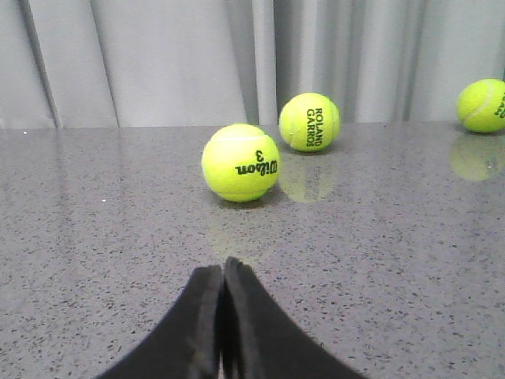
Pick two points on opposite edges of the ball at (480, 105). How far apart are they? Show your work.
True size ≈ 6.2 cm
Edge pixels: (480, 80), (480, 131)
Apparent size = 131 - 80 = 51 px
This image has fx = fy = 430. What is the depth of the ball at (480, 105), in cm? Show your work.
Distance from the camera = focal length * true size / apparent size = 430 * 6.2 / 51 = 52.3 cm
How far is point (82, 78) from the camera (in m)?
0.633
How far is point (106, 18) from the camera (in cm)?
60.9
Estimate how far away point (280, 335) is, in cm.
8.1
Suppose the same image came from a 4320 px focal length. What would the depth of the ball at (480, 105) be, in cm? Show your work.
Distance from the camera = focal length * true size / apparent size = 4320 * 6.2 / 51 = 525.2 cm
